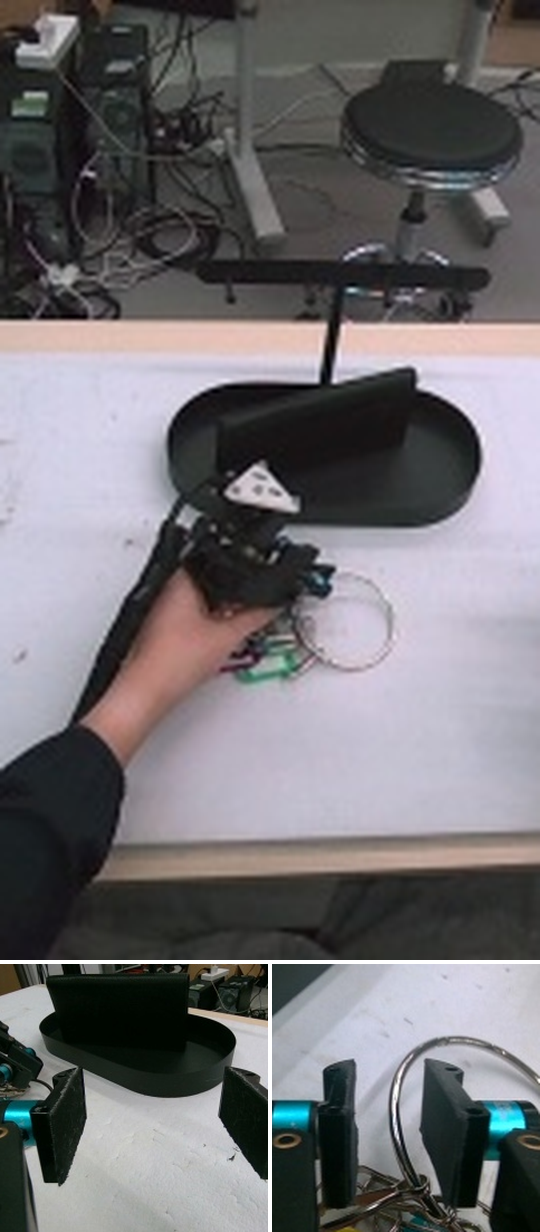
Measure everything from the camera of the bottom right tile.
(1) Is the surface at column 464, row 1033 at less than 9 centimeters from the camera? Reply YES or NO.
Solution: NO
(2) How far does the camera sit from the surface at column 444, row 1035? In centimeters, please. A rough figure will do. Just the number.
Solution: 16
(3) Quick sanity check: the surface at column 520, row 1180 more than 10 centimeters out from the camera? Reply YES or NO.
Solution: NO
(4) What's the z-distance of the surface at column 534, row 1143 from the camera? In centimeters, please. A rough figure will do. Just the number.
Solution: 7
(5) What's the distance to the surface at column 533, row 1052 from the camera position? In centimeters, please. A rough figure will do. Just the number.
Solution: 17
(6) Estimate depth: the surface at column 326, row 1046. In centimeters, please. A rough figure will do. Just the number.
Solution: 14
